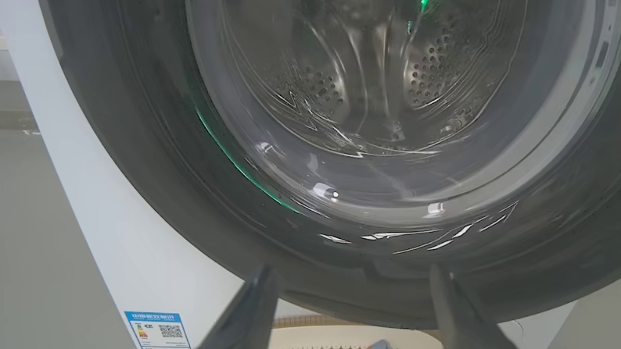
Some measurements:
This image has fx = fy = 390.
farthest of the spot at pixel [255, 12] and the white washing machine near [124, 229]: The white washing machine near [124, 229].
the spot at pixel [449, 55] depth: 33.7 cm.
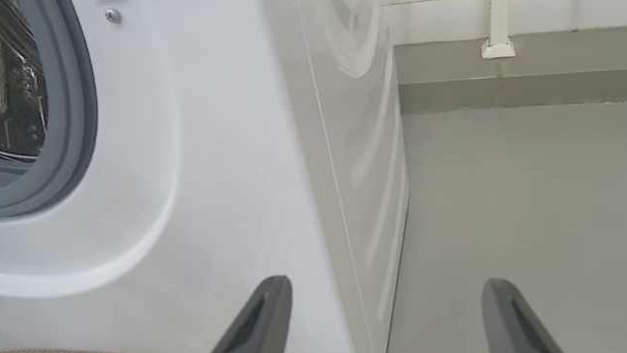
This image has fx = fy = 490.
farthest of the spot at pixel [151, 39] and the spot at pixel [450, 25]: The spot at pixel [450, 25].
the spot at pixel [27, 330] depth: 49.0 cm.
